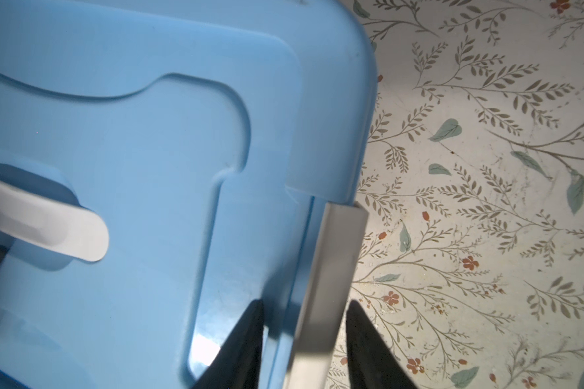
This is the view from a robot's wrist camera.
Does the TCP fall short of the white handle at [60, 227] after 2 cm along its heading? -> Yes
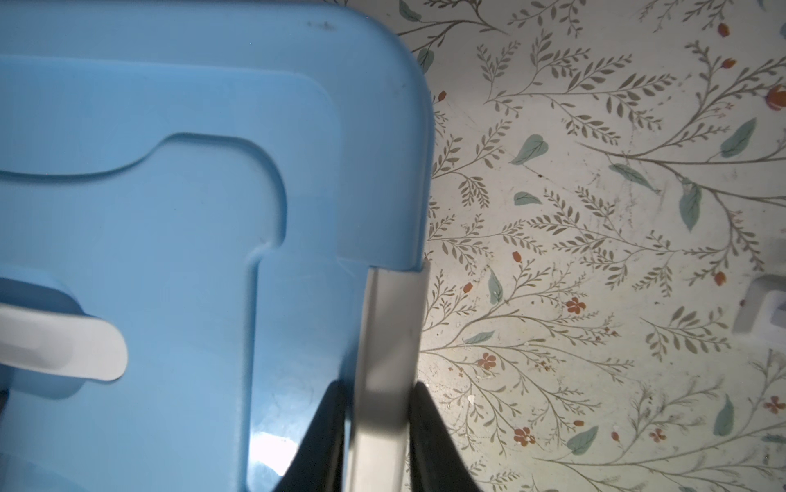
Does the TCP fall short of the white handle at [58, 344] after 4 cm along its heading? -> No
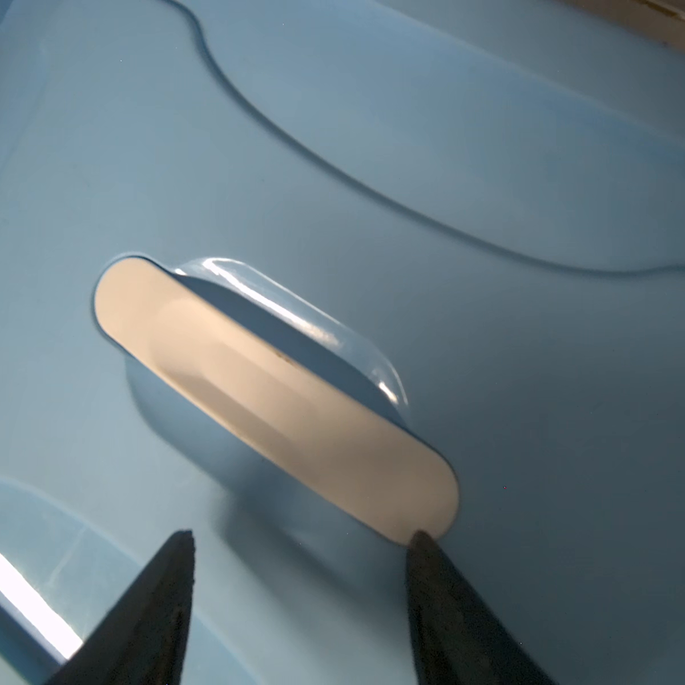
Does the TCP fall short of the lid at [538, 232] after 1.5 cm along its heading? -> Yes
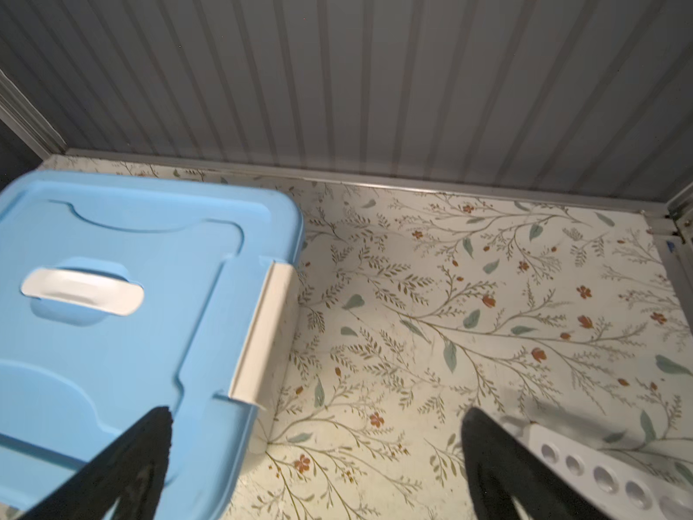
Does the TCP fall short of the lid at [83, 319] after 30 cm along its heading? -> No
